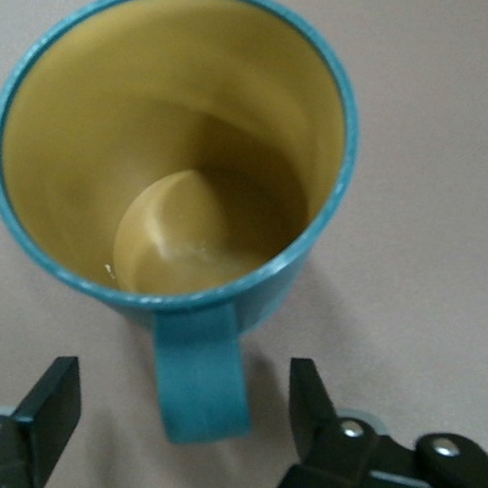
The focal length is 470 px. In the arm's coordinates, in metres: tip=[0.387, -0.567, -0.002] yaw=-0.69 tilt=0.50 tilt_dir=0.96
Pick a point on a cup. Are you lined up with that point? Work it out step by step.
Cup: at (172, 150)
Where the gripper would land: (183, 394)
Gap right in the picture ≈ -0.003 m
Gap up in the picture ≈ 0.090 m
Picture right, in the arm's axes = (cos(yaw), sin(yaw)) = (cos(-0.69), sin(-0.69)) = (0.771, -0.637)
Picture up, in the arm's axes = (-sin(yaw), cos(yaw)) = (0.637, 0.771)
Move = gap right × picture right + gap up × picture up = -0.003 × (0.771, -0.637) + 0.090 × (0.637, 0.771) = (0.055, 0.071) m
Target = tip + move = (0.387, -0.567) + (0.055, 0.071) = (0.442, -0.496) m
Length of the move = √(0.055² + 0.071²) = 0.090 m
Lined up (within 0.02 m)? 0.090 ≥ 0.02, so no
